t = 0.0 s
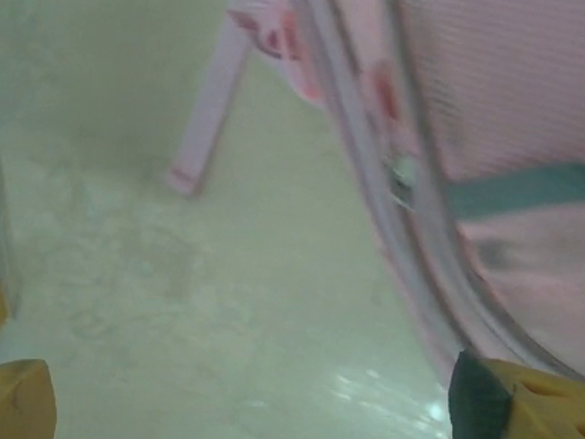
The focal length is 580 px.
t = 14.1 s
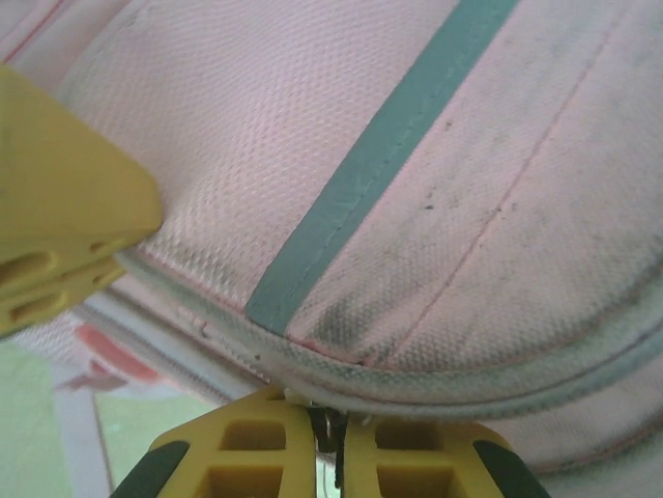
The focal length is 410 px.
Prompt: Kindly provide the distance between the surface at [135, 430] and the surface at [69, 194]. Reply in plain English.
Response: The segment joining the surface at [135, 430] and the surface at [69, 194] has a length of 19.8 cm.

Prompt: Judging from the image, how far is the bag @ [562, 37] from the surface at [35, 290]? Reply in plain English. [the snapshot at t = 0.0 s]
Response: As the crow flies, the bag @ [562, 37] to the surface at [35, 290] is 40.5 cm.

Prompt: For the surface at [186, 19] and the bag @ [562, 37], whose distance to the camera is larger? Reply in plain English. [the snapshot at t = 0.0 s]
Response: Of the surface at [186, 19] and the bag @ [562, 37], the one sitting further away is the surface at [186, 19].

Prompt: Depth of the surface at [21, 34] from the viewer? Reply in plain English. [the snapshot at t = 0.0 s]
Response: The z-distance from the camera to the surface at [21, 34] is 42.2 cm.

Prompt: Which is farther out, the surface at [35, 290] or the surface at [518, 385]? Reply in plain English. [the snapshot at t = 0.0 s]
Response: Of the surface at [35, 290] and the surface at [518, 385], the one with the larger depth is the surface at [35, 290].

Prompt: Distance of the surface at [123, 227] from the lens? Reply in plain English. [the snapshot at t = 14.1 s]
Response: Measured from the camera, the surface at [123, 227] is 8.1 cm away.

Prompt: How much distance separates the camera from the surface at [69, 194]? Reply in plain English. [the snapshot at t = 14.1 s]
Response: The surface at [69, 194] has a depth from the camera of 7.2 cm.

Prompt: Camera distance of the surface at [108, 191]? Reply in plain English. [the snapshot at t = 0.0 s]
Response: The scene depth at the surface at [108, 191] is 36.7 cm.

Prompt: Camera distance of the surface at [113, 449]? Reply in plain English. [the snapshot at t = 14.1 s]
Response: From the lens, the surface at [113, 449] is about 22.6 cm away.

